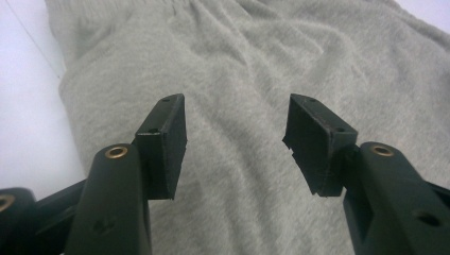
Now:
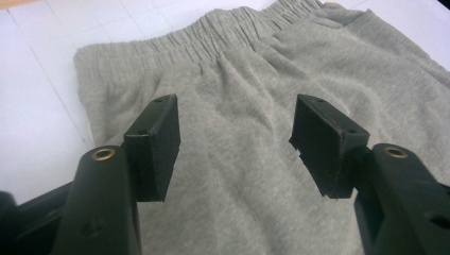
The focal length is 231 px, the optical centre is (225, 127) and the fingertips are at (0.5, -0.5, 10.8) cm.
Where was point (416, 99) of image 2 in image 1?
[388, 41]
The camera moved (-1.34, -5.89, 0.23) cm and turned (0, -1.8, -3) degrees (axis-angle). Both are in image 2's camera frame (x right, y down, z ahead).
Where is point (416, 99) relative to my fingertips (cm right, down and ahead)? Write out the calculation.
Match in image 1: (388, 41)
Lens distortion: small
Corrected for the turn = (388, 41) rotated by (0, 1.8, 3) degrees = (404, 48)
Parallax in y = 48 - 99 = -51 px
Pixels from centre = 48 - 127 = -79 px
Depth = (focal length · move down - pixels from centre · move ahead) / parallax = (231 · (-5.89) - (-79) · 0.23) / (-51) = (-1360.59 - (-18.17)) / (-51) = -1342.42 / (-51) = 26.3 cm
Right of the camera ≈ 22.0 cm
Down from the camera ≈ -3.3 cm
Offset = (right, down, depth) - fingertips = (22.0, -3.3, 26.3) - (0.5, -0.5, 10.8) = (21.5, -2.8, 15.5) cm
Between the fingers? no
